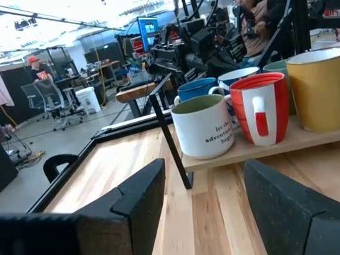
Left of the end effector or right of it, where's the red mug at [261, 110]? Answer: Right.
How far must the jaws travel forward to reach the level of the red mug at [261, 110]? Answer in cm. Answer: 21.7 cm.
